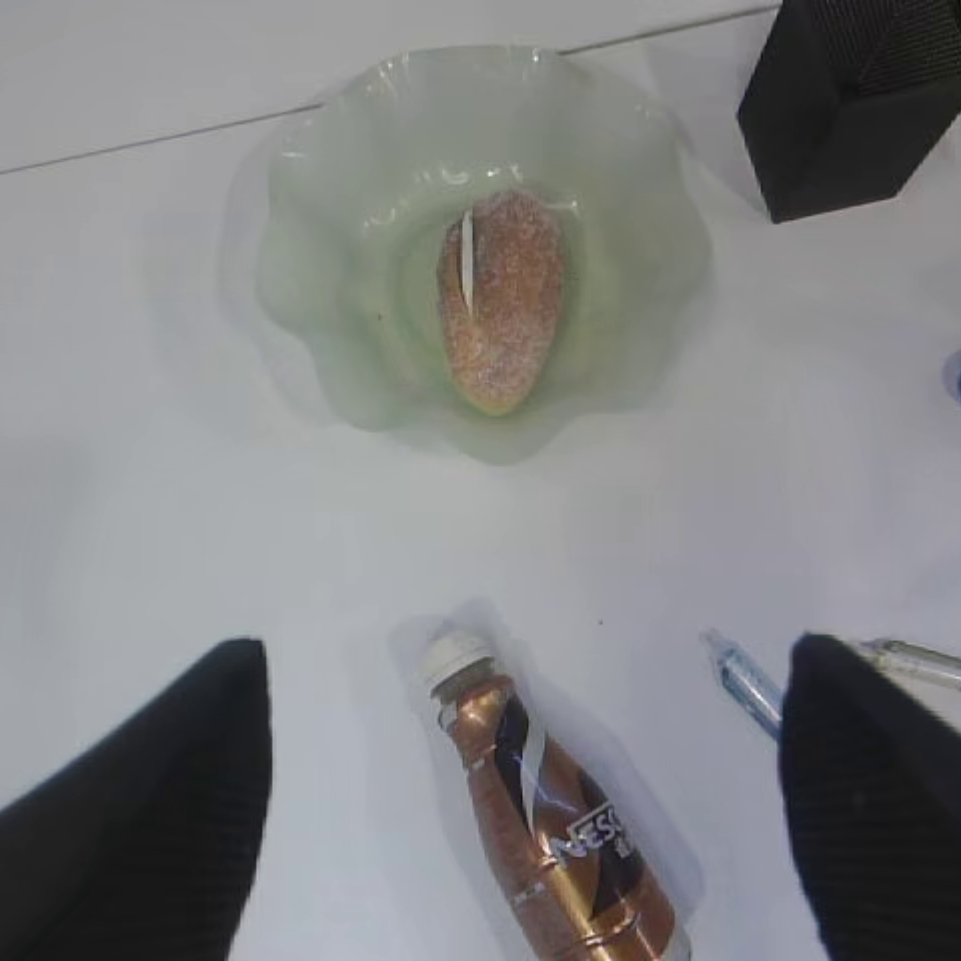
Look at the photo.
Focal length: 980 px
What vertical direction in the picture is the pale green wavy-edged plate at [433, 131] from the bread, up or down?
A: up
B: down
Answer: A
Toward which side of the photo does the pale green wavy-edged plate at [433, 131] have to be moved to sit in line with the gripper?
A: left
B: right
Answer: B
gripper goes 60 centimetres forward, fingertips past the bread?
A: Yes
B: No
Answer: A
